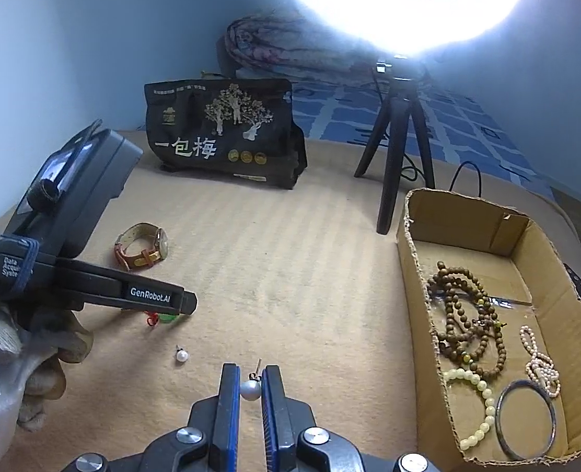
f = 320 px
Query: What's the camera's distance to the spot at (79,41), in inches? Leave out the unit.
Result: 19.2
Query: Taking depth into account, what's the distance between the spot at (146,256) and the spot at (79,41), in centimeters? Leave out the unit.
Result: 57.4
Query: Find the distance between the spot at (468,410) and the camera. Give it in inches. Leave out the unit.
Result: 7.2
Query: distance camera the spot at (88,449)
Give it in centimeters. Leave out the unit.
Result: 15.5
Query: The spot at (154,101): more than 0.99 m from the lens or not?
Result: nope
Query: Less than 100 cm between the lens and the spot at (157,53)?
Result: yep
